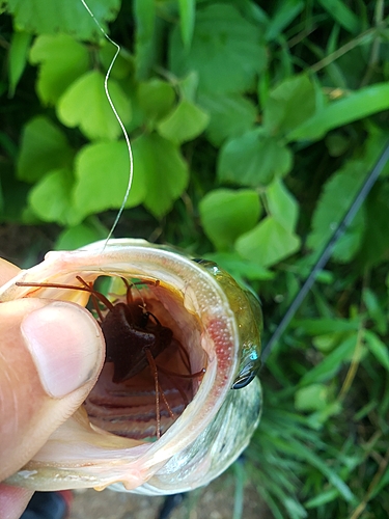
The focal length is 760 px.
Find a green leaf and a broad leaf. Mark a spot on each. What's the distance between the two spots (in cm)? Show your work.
Green leaf: at (337, 211), depth: about 48.8 cm
Broad leaf: at (220, 50), depth: about 42.2 cm
Offset across the image: about 11.5 cm
Depth offset = 48.8 - 42.2 = 6.6 cm
Straight-line distance = sqrt(offset across the image^2 + depth offset^2) = sqrt(11.5^2 + 6.6^2) = 13.3 cm
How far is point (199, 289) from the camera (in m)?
0.213
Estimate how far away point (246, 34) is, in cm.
42.4
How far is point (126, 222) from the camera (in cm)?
52.5
